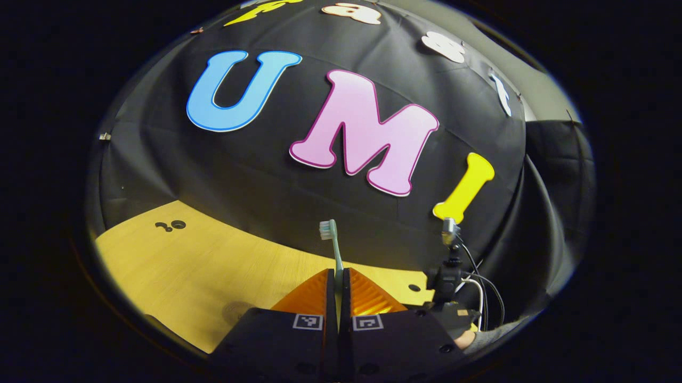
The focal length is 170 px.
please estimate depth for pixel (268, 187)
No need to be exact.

0.44 m

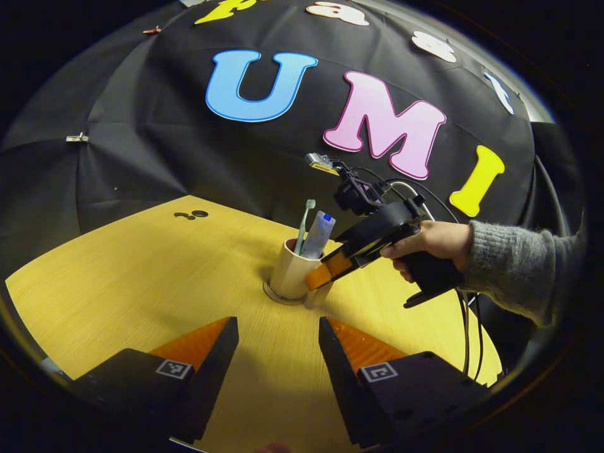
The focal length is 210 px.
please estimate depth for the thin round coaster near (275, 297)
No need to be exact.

0.34 m

